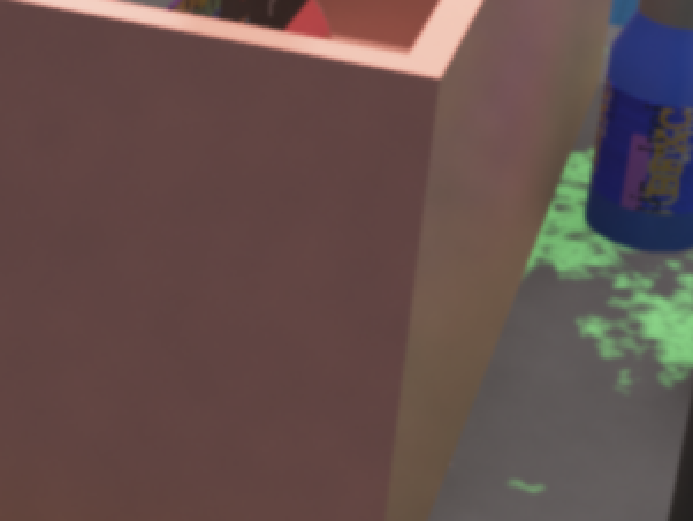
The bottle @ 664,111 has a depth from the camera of 0.814 m.
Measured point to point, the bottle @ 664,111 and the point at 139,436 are 0.281 m apart.
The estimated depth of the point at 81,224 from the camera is 0.577 m.
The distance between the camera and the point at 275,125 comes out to 0.552 m.
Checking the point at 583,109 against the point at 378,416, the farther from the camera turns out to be the point at 583,109.
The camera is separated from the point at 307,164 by 0.555 m.
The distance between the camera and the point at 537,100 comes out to 0.748 m.
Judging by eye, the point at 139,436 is 0.602 m from the camera.
